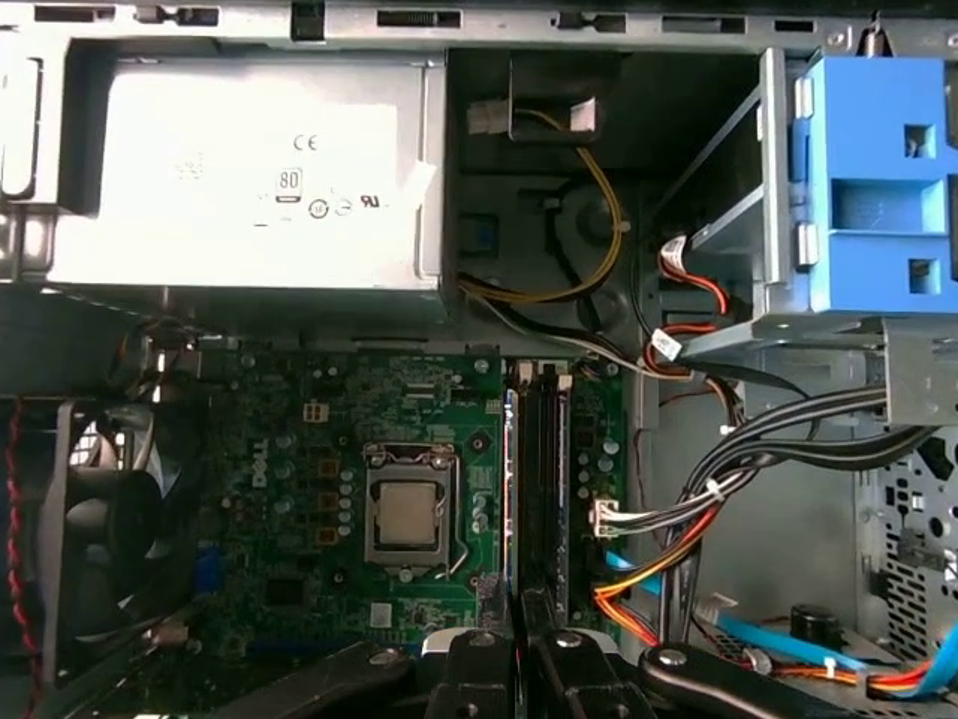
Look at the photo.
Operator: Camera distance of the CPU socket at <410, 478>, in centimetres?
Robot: Roughly 32.5 centimetres.
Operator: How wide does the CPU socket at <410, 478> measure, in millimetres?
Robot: Roughly 46 millimetres.
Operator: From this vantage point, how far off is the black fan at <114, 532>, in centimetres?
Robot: Roughly 21.9 centimetres.
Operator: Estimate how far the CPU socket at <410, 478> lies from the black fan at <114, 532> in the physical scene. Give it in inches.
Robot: Roughly 5.7 inches.
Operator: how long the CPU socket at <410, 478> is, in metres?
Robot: Roughly 0.069 metres.
